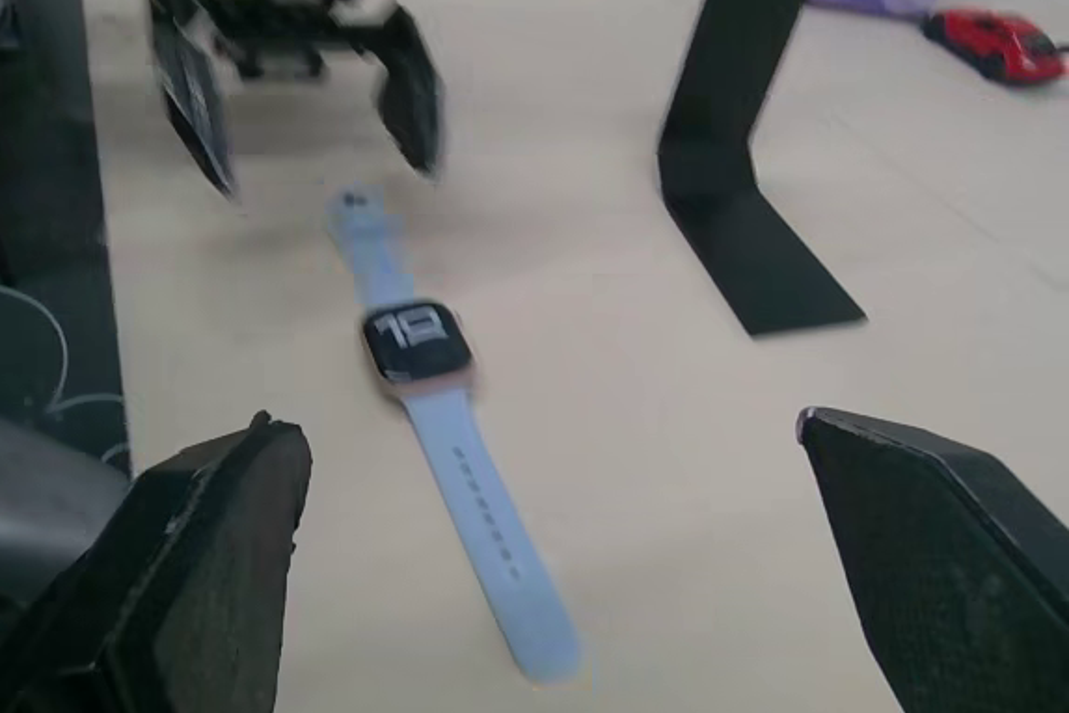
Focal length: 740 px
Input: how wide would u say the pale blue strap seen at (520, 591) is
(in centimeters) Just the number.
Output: 1.8
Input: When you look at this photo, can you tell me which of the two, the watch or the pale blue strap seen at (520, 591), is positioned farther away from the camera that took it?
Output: watch
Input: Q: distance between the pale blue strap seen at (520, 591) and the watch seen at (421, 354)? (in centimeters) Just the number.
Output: 8.8
